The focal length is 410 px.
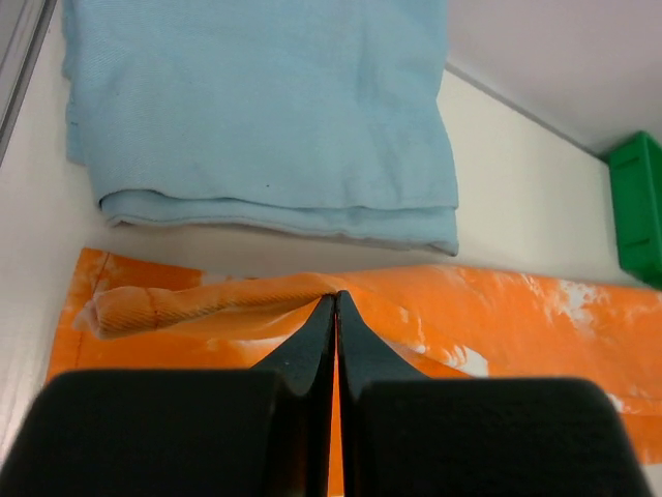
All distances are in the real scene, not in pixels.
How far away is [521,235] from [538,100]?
8.99 inches

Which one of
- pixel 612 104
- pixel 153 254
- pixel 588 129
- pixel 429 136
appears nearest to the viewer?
pixel 153 254

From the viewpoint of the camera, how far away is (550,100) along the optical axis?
595mm

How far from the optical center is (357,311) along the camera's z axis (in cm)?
12.1

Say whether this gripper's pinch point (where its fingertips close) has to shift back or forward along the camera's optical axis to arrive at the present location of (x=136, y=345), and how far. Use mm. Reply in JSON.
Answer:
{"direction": "forward", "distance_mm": 96}

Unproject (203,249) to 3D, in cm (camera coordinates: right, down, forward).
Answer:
(-9.5, -0.1, 28.9)

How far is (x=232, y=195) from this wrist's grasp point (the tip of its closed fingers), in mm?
152

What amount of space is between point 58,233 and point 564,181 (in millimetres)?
639

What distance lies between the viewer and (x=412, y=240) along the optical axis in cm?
36.7

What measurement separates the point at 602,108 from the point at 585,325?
0.34 metres

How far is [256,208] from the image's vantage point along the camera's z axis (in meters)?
0.28

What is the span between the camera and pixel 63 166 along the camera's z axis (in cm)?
25.3

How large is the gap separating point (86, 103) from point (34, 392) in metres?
0.17

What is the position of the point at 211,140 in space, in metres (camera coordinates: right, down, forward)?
(-0.087, -0.076, 0.281)

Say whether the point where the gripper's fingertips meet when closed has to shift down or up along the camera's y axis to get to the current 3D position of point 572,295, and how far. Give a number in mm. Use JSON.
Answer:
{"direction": "down", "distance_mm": 37}

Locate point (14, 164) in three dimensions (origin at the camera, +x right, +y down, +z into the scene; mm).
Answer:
(-192, -51, 240)

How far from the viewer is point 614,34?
1.569 ft

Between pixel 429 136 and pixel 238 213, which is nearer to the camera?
pixel 238 213

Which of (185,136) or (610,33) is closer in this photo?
(185,136)

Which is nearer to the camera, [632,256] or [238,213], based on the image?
[238,213]

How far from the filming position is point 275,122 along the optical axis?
313 millimetres

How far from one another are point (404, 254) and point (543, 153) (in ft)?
1.14

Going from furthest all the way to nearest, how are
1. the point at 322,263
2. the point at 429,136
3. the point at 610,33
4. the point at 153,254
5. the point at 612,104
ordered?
the point at 612,104
the point at 610,33
the point at 429,136
the point at 322,263
the point at 153,254

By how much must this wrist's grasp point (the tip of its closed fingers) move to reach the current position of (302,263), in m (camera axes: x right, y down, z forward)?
(-0.026, -0.008, 0.180)

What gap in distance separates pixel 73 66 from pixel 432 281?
31.0 cm

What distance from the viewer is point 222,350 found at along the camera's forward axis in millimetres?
268

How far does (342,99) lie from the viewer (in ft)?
1.17
